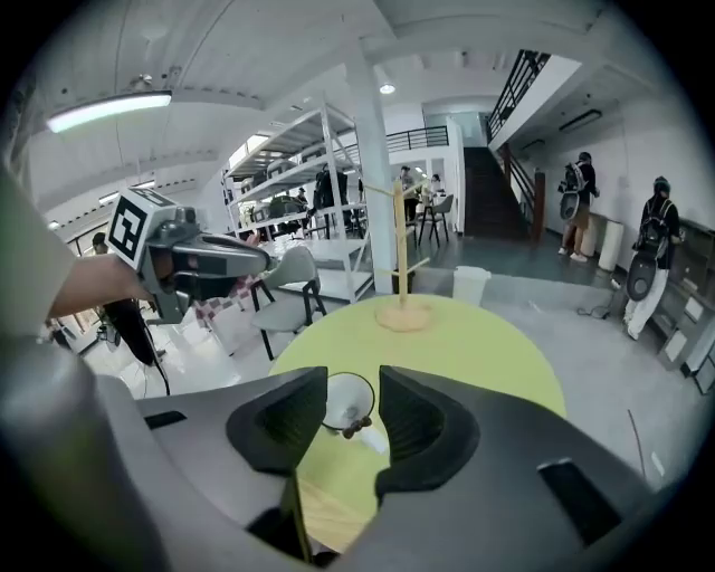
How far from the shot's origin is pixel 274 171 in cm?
159.1

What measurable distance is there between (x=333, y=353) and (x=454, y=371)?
262mm

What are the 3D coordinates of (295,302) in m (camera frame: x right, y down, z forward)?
(-0.462, 0.147, 1.217)

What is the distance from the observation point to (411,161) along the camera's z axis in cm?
546.1

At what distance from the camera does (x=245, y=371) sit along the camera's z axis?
3.819 feet

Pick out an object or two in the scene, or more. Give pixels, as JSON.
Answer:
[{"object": "dark knob", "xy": [354, 425]}]

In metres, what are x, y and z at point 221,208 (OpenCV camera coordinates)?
(-4.116, -2.263, 4.072)

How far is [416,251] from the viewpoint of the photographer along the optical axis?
2.33 meters

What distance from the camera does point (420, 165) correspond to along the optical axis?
5439 millimetres

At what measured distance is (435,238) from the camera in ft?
9.66

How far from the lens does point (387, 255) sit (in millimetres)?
1792

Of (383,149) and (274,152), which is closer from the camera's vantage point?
(383,149)

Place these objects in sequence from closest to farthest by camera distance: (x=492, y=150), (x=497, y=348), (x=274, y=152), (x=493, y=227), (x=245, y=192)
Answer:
(x=497, y=348), (x=274, y=152), (x=245, y=192), (x=493, y=227), (x=492, y=150)

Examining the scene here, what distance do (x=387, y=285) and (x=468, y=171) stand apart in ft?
8.82

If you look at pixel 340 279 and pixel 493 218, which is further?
pixel 493 218

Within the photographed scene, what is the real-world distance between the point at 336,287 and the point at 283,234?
305.2 cm

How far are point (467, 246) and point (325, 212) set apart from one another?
88.31 inches

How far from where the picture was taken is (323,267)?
262.0 centimetres
